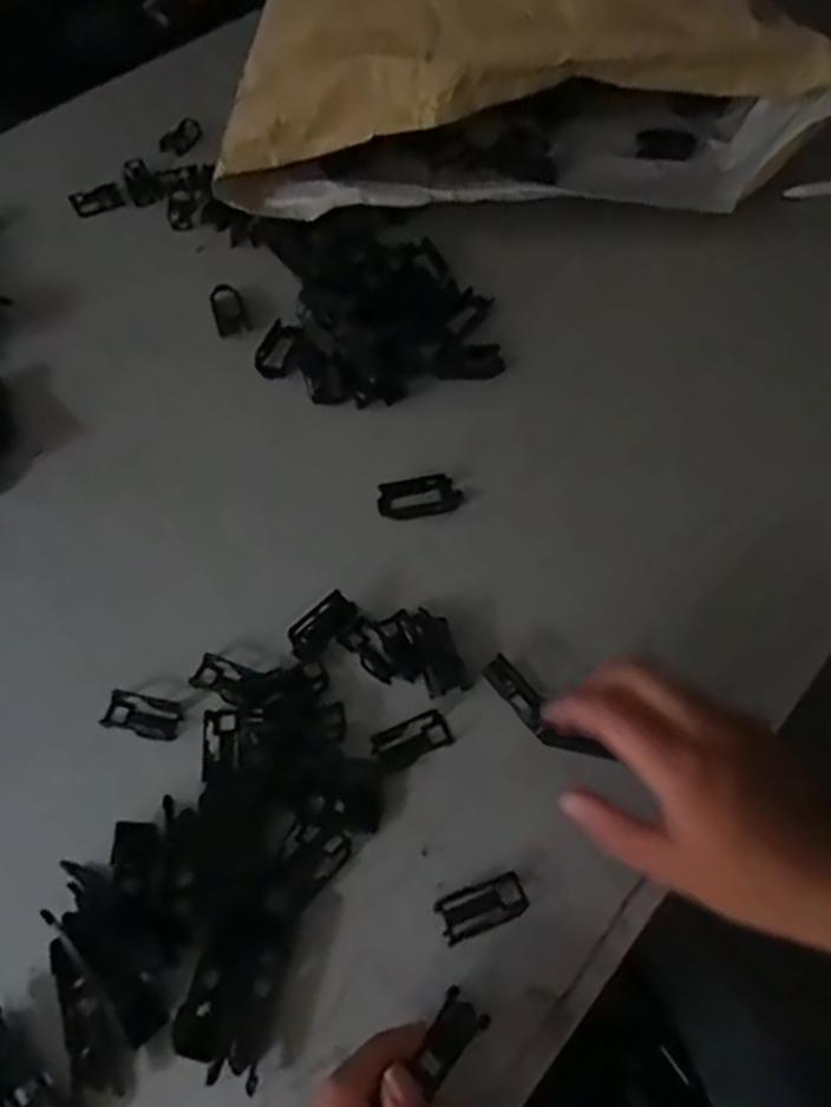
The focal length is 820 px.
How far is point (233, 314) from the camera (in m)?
0.584
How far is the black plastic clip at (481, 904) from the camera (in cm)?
36.5
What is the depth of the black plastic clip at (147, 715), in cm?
42.1
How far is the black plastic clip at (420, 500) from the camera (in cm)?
49.3
